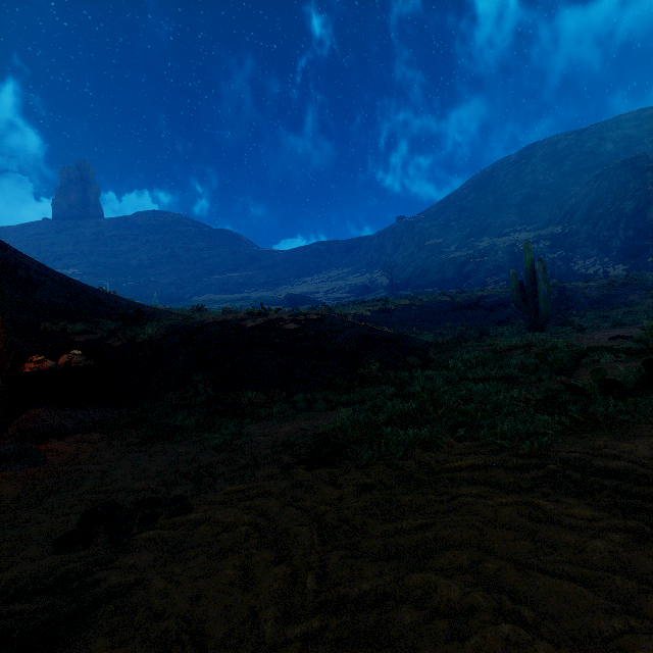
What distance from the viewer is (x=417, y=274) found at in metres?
59.1

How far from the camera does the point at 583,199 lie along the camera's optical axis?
163 feet

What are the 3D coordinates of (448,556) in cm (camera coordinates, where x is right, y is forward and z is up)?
(54, 144, -102)

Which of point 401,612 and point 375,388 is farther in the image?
point 375,388

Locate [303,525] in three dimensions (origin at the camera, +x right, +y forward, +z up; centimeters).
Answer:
(-13, 186, -114)

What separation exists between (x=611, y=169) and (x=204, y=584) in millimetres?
68757

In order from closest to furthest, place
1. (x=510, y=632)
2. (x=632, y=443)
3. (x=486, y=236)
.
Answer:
(x=510, y=632)
(x=632, y=443)
(x=486, y=236)

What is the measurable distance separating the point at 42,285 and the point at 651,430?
1346 cm

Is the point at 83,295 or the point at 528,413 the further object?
the point at 83,295

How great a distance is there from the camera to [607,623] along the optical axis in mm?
1009

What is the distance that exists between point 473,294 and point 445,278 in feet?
96.8

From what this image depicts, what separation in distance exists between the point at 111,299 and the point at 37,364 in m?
7.12

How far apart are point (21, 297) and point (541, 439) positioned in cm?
1204

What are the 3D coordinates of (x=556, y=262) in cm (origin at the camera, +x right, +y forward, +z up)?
(2790, 3959, 773)

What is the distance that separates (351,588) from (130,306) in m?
13.4

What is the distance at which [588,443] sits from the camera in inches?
96.0

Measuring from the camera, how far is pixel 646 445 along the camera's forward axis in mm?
2275

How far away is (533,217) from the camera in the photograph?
5934 cm

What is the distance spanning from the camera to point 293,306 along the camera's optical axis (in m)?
50.9

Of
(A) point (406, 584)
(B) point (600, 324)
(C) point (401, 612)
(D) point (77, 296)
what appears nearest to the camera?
(C) point (401, 612)

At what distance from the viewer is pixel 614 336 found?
312 inches

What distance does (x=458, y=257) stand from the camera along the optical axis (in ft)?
176

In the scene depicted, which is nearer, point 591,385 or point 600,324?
point 591,385
